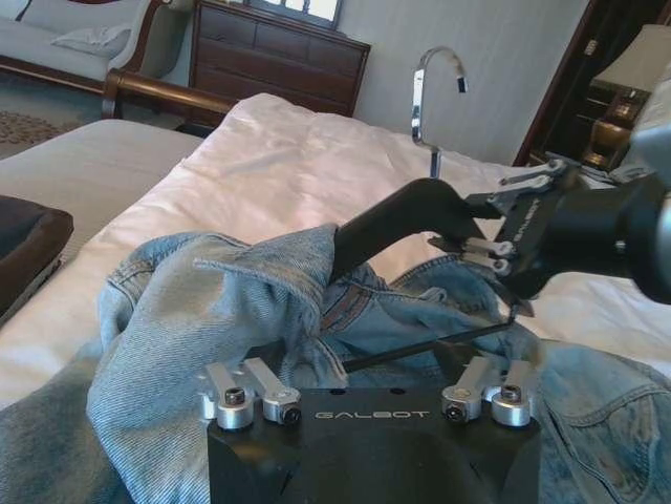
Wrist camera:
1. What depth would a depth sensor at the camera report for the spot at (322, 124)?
It's roughly 1.29 m from the lens.
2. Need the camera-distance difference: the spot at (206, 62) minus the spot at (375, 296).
The spot at (206, 62) sits 2.40 m further back.
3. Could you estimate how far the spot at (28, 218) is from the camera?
Roughly 0.41 m.
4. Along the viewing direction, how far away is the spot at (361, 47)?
The camera is 2.70 m from the spot at (361, 47).
